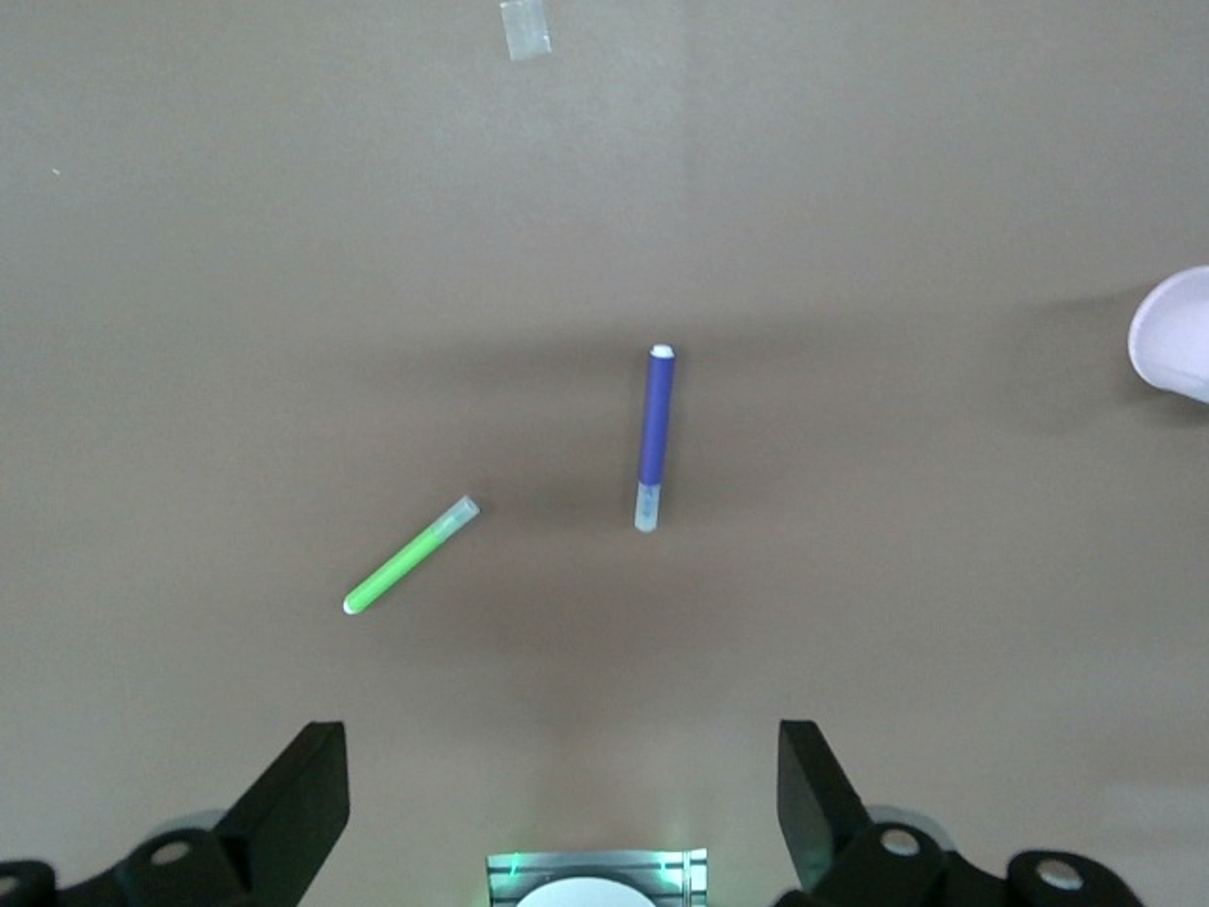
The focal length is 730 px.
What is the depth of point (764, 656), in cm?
57.1
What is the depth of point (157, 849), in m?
0.103
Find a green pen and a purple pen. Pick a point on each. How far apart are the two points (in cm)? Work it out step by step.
Green pen: at (463, 511), depth ≈ 52.1 cm
Purple pen: at (662, 363), depth ≈ 47.8 cm
Difference across the image ≈ 17.0 cm
Depth difference = 52.1 - 47.8 = 4.3 cm
Total distance = √(difference across the image² + depth difference²) = √(17.0² + 4.3²) = 17.5 cm
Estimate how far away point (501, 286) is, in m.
0.472
